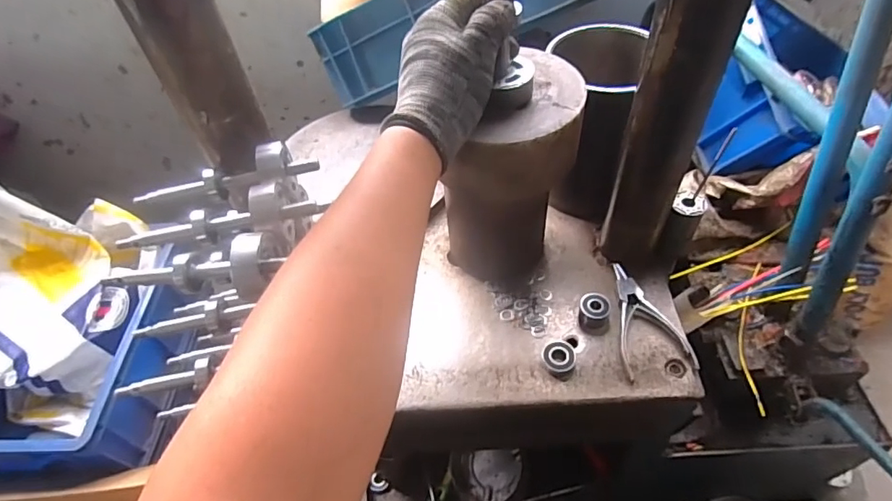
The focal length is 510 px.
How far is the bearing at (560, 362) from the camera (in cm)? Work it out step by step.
Opposite edges: (559, 340), (559, 379)
Real span across the view ≈ 4.0 cm
Span in the image = 379 - 340 = 39 px
Depth = focal length · real span / span in the image = 510 · 4.0 / 39 = 52.3 cm
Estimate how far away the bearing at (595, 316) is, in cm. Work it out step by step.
Opposite edges: (594, 292), (594, 335)
Real span across the view ≈ 4.6 cm
Span in the image = 335 - 292 = 43 px
Depth = focal length · real span / span in the image = 510 · 4.6 / 43 = 54.6 cm
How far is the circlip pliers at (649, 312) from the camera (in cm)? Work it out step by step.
Opposite edges: (611, 263), (634, 381)
Real span across the view ≈ 12.7 cm
Span in the image = √((634 - 611)² + (381 - 263)²) = 120 px
Depth = focal length · real span / span in the image = 510 · 12.7 / 120 = 54.0 cm
